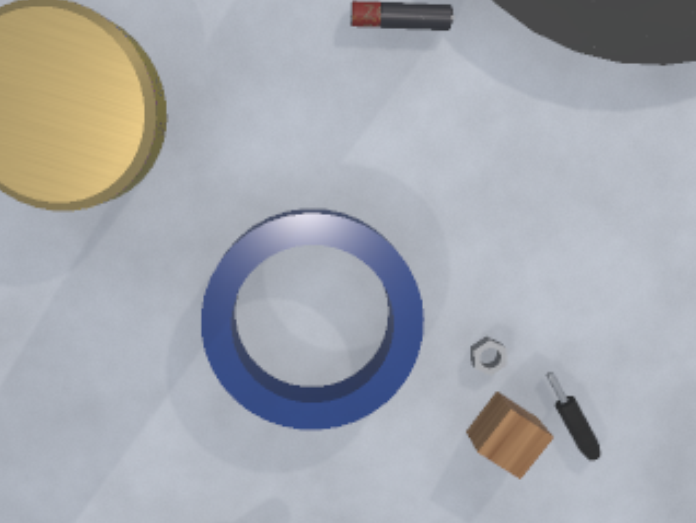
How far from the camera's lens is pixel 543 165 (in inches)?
14.38

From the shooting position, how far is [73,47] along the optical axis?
311 mm

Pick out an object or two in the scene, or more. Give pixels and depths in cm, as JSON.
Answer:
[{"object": "nut", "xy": [493, 364], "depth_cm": 37.5}, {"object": "plug", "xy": [576, 421], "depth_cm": 37.6}, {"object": "cube", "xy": [508, 436], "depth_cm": 35.8}, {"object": "battery", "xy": [401, 16], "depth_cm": 34.1}, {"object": "can", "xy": [58, 103], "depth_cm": 31.3}]

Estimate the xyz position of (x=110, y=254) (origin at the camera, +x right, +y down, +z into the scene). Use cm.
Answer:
(-11.5, -0.2, 35.9)

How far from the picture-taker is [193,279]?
0.363 meters

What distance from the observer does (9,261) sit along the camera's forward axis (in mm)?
357

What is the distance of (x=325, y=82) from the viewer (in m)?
0.353

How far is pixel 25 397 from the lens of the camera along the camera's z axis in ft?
1.205

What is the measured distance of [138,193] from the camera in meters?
0.355

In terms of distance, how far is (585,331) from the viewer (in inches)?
14.95
